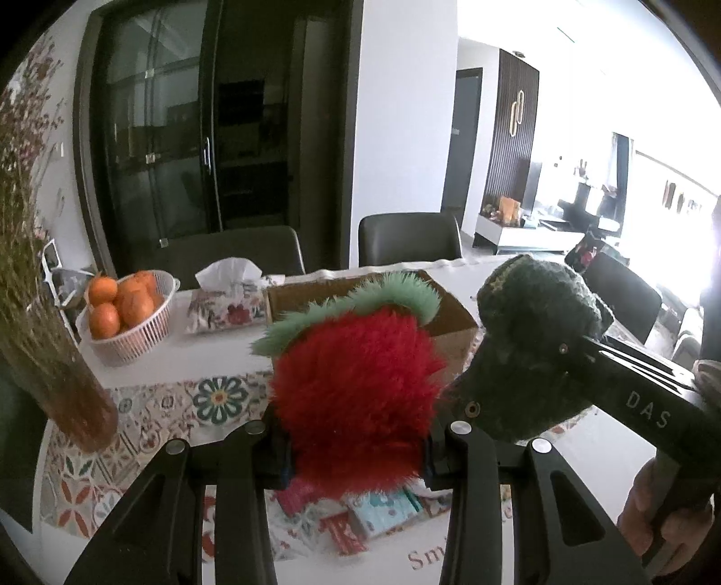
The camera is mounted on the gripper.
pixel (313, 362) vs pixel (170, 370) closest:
Pixel (313, 362)
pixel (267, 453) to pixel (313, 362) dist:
32 mm
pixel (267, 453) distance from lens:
72 mm
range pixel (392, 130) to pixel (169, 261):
1260 mm
